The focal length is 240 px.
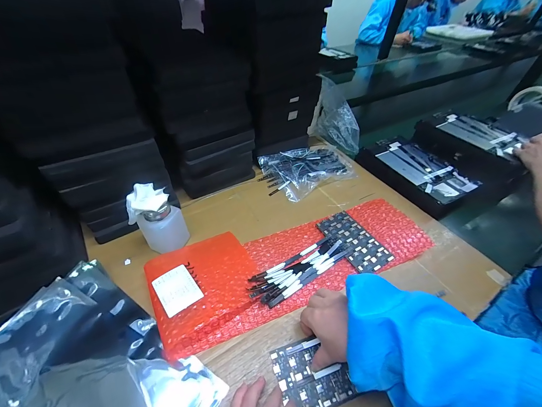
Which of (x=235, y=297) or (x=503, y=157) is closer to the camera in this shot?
(x=235, y=297)

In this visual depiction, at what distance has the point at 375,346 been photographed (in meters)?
0.224

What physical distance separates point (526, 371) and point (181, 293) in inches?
14.17

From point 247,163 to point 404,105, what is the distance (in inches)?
55.75

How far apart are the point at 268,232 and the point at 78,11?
1.349ft

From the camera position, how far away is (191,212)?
473 mm

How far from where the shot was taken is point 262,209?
19.72 inches

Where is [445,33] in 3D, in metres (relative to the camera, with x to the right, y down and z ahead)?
(1.379, -1.337, 1.865)

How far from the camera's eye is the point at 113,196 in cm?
40.4

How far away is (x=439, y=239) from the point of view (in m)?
0.473

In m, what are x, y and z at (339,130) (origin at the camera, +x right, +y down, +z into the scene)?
(0.187, -0.200, 0.644)

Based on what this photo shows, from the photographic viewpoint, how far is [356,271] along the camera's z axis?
16.06 inches

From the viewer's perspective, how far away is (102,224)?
42.1 cm

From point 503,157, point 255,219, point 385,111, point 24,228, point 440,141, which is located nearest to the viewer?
point 24,228

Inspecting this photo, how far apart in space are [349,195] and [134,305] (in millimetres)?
476

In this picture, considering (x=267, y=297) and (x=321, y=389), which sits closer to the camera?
(x=321, y=389)

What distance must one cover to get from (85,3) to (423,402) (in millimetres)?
539

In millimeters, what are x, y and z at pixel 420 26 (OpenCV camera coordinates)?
(1281, -1513, 2022)

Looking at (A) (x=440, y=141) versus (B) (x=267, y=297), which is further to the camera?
(A) (x=440, y=141)

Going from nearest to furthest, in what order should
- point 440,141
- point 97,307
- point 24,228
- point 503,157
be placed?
point 24,228 → point 97,307 → point 503,157 → point 440,141

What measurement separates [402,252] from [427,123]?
0.427 m

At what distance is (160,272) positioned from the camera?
0.373 m

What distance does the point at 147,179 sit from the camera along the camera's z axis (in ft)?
1.360
